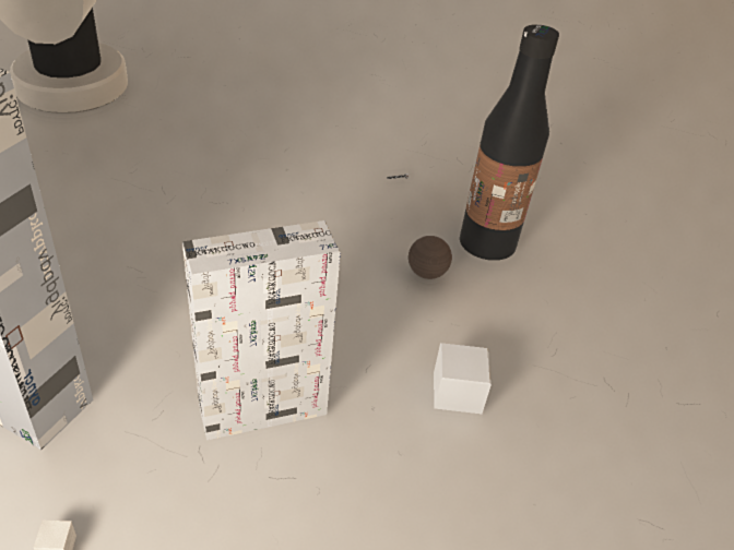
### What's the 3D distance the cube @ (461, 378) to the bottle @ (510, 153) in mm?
around 220 mm

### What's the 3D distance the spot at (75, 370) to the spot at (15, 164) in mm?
around 191 mm

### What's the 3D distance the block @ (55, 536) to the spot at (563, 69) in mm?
around 931 mm

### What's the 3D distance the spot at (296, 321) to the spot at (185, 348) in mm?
around 170 mm

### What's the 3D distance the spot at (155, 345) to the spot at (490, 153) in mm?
around 352 mm

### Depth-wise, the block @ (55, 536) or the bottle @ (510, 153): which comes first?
the block

